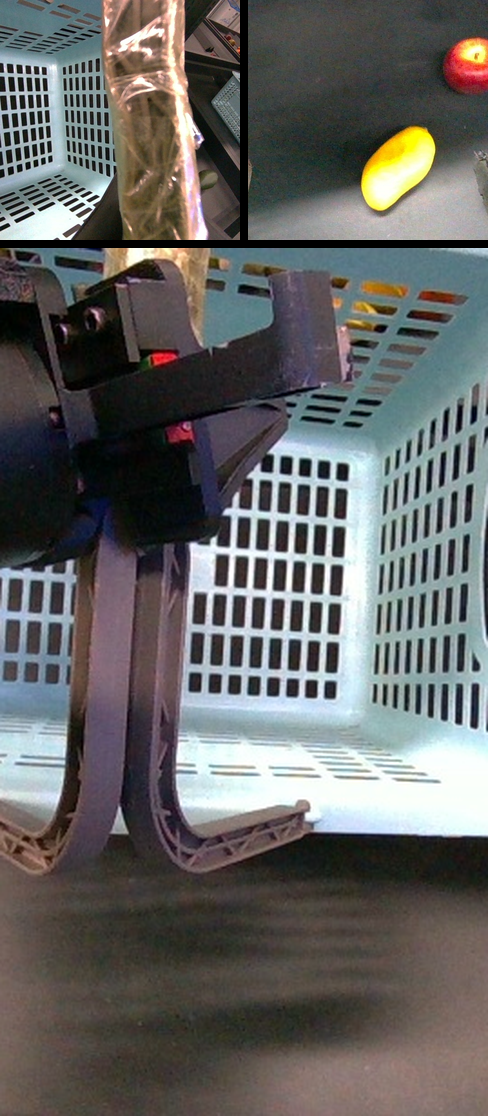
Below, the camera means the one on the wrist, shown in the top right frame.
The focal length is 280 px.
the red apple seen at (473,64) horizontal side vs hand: Right.
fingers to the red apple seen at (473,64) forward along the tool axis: 275 millimeters.
